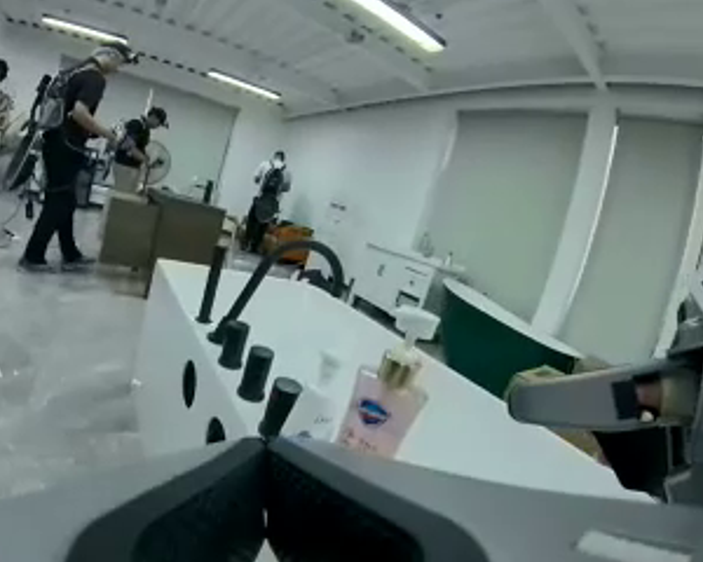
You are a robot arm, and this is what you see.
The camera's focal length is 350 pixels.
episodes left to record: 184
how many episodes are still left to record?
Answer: there are 184 episodes left to record.
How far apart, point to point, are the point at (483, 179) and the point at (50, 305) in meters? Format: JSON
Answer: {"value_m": 4.02}
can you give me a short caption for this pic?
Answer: a gripper's view over a white tub in a bright workspace with people working in the background.
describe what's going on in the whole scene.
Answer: the camera looks over a white tub with black fixtures and a pink pump bottle, inside a big white room with strip lights on the ceiling. a few people in dark clothes are standing around further back, some wearing backpack-like gear. there's also a dark green tub and a white cabinet towards the right.
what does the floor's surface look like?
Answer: it's a shiny grey floor with a pale, cloudy marble-like pattern.
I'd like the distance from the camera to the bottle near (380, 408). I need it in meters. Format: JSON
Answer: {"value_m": 0.33}
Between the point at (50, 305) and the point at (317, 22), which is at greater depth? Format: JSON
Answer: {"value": "point at (317, 22)"}
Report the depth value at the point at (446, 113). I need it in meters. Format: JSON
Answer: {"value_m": 4.08}
